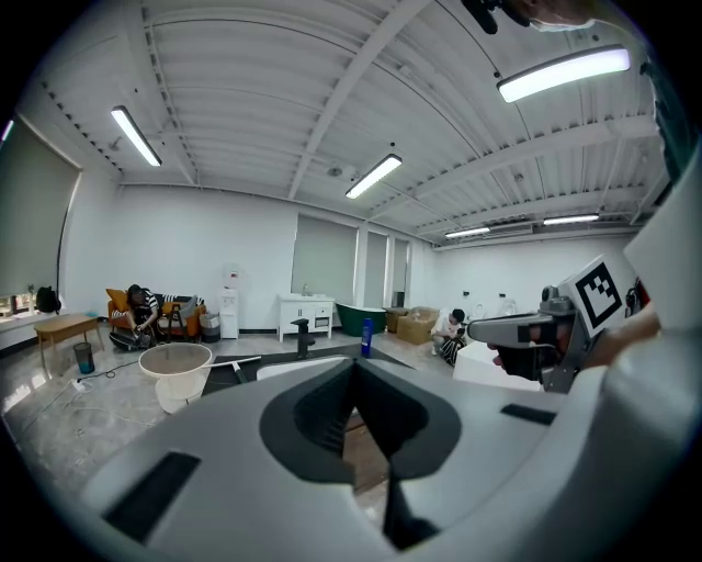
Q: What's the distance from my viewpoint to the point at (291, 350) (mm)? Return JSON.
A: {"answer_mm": 2308}
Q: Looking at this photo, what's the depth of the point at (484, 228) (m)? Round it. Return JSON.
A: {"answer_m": 3.06}
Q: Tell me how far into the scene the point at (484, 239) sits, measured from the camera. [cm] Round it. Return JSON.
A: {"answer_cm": 390}
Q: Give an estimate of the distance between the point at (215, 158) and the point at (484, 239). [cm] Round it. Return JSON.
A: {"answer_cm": 622}
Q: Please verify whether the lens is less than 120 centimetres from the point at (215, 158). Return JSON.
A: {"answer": false}
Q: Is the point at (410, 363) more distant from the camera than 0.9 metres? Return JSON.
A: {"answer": true}
